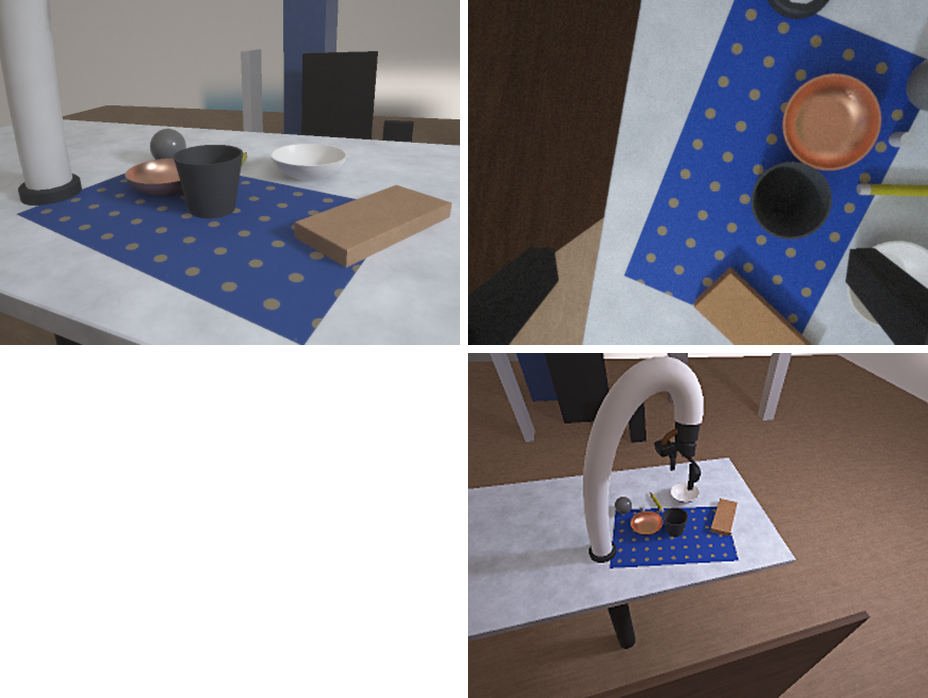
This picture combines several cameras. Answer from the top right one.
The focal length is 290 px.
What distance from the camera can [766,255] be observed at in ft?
1.385

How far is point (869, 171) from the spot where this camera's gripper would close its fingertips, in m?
0.381

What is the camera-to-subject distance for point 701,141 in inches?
16.05

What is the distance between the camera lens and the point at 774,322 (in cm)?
41.3

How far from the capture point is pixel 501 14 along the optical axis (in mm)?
502

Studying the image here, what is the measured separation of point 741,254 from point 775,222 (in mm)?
88

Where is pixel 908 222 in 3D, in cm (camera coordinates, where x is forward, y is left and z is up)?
(40.2, -29.3, -7.1)

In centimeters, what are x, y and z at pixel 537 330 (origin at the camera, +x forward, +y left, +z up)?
(136.3, 75.5, -74.7)

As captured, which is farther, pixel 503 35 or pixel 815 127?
pixel 503 35

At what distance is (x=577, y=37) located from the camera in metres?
0.749

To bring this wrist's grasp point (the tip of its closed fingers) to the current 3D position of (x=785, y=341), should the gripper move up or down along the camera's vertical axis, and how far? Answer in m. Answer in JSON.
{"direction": "down", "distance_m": 0.212}

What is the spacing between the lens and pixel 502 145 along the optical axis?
572 millimetres

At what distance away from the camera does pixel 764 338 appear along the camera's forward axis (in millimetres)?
417

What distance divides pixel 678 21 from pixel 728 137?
17.0cm

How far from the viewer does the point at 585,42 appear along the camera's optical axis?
799 millimetres

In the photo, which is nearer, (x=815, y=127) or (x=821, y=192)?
(x=821, y=192)

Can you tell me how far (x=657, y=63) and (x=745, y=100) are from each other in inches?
5.21

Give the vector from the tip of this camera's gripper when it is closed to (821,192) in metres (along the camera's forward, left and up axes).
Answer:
(0.246, -0.145, 0.007)

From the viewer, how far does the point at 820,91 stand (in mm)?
378

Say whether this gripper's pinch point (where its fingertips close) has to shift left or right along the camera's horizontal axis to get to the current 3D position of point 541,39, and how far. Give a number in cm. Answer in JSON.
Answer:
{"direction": "left", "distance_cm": 33.5}

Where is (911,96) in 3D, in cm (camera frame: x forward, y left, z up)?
(35.2, -25.9, 9.2)

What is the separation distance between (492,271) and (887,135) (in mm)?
781

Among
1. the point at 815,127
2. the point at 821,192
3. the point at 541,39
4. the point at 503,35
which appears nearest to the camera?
the point at 821,192

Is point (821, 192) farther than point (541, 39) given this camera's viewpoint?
No

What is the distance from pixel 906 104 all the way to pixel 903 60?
0.057 metres

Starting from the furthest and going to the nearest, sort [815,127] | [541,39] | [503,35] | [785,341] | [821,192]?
[541,39]
[503,35]
[785,341]
[815,127]
[821,192]

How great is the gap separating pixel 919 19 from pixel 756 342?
0.486 m
